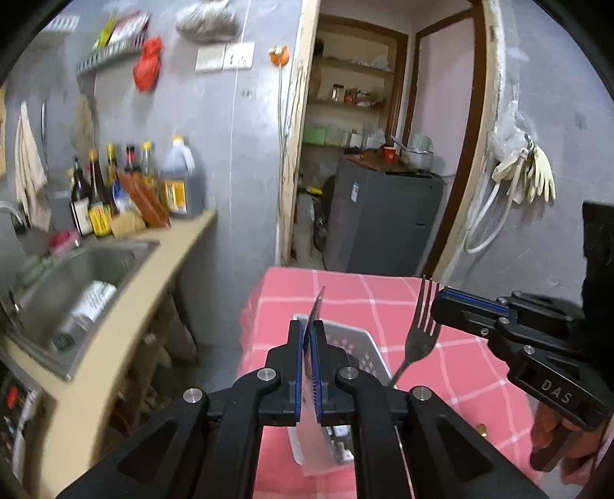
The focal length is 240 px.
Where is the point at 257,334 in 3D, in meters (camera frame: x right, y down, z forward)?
(-0.072, 0.106, 0.356)

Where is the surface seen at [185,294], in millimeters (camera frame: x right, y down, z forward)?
(-510, 119, 929)

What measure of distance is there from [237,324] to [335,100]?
1.78m

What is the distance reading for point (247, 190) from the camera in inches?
27.69

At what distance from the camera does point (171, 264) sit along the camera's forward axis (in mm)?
464

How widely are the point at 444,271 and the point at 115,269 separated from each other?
1227 mm

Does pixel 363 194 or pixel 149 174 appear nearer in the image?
pixel 149 174

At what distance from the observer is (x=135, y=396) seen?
0.49 metres

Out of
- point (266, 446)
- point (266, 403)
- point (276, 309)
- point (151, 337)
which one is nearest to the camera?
point (266, 403)

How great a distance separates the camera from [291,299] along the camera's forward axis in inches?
16.60

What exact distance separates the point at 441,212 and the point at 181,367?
5.232ft

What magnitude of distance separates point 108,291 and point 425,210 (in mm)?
1431

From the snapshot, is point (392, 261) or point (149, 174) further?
point (392, 261)

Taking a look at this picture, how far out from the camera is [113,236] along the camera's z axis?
1.720 ft

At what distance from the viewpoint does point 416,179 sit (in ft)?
3.46

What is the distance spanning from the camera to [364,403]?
6.3cm

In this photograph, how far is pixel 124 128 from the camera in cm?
52.4

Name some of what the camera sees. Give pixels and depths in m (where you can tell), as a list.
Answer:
- white slotted basket (360, 341): 0.208 m
- beige counter (160, 276): 0.426 m
- pink checked tablecloth (345, 291): 0.445 m
- grey fridge (384, 219): 1.160 m
- metal fork (422, 326)
- steel sink (88, 269)
